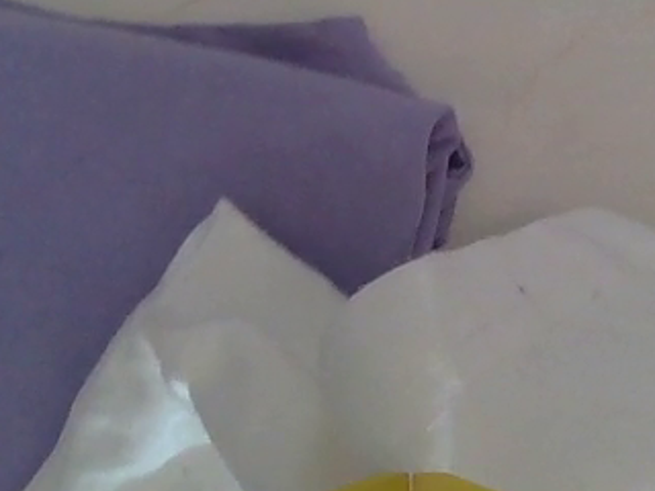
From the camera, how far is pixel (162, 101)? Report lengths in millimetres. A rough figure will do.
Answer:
The z-distance from the camera to pixel (162, 101) is 203 mm.
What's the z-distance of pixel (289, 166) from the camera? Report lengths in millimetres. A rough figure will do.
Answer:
The scene depth at pixel (289, 166) is 202 mm.
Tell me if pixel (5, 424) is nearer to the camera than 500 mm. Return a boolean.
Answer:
true
